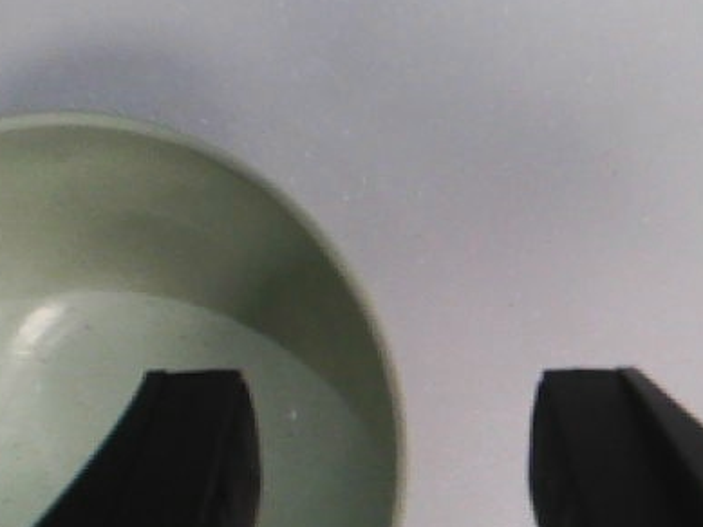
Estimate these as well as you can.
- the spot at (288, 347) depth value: 212 mm.
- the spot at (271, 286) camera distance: 204 mm.
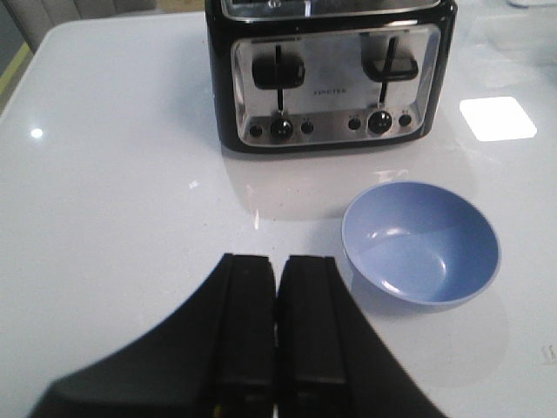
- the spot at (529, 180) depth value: 490 mm.
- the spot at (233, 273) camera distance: 105 mm.
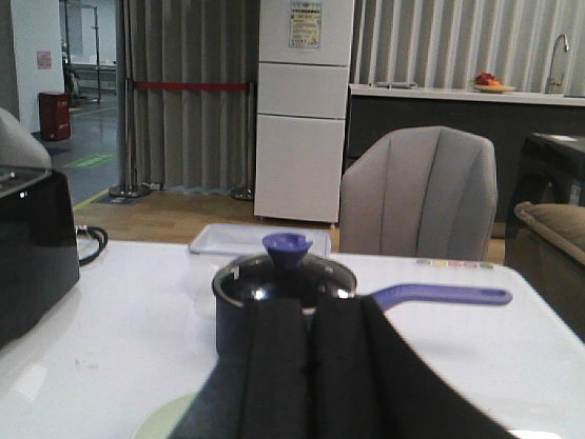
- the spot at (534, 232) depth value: 1655 mm.
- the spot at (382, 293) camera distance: 608 mm.
